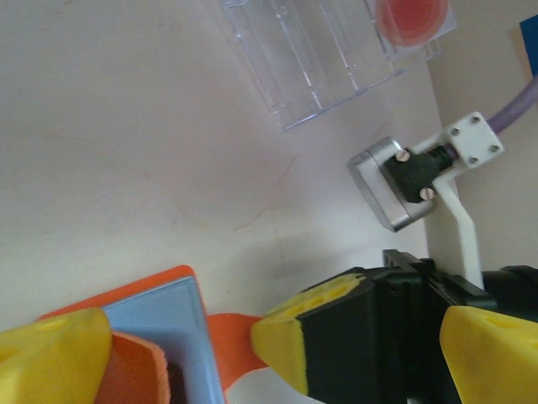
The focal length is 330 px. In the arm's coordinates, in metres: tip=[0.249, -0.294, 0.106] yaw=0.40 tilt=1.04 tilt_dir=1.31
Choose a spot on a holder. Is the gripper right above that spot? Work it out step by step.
Holder: pixel (164, 312)
Going straight down, the gripper lands at: (142, 317)
Error right in the image ≈ 0.011 m
Error up in the image ≈ 0.002 m
Image right, in the arm's axes = (cos(yaw), sin(yaw)) = (cos(0.40), sin(0.40)) = (0.921, 0.389)
Image up, in the arm's axes = (-sin(yaw), cos(yaw)) = (-0.389, 0.921)
Move = error right · image right + error up · image up = 0.011 · (0.921, 0.389) + 0.002 · (-0.389, 0.921) = (0.009, 0.006) m
New position = tip + move = (0.249, -0.294) + (0.009, 0.006) = (0.258, -0.288) m
Distance to move = √(0.009² + 0.006²) = 0.011 m
Lined up (within 0.02 m)? 0.011 < 0.02, so yes
